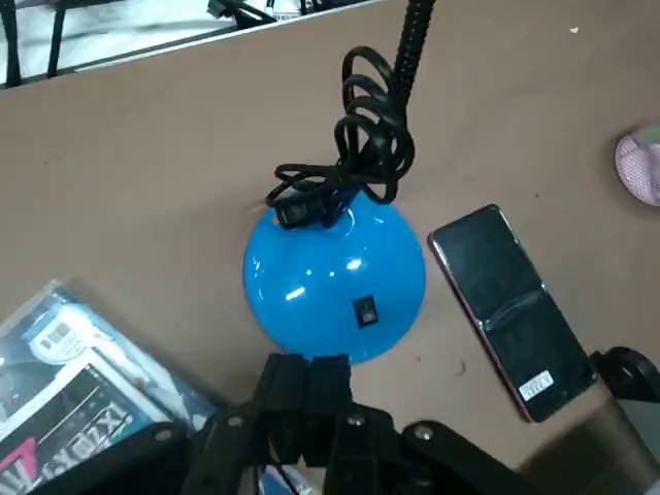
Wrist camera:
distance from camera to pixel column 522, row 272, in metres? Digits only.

0.335

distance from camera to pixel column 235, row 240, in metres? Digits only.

0.299

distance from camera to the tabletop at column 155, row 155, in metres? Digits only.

0.304

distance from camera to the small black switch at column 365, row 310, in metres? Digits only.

0.270

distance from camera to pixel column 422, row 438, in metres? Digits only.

0.092

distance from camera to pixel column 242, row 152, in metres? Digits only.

0.319

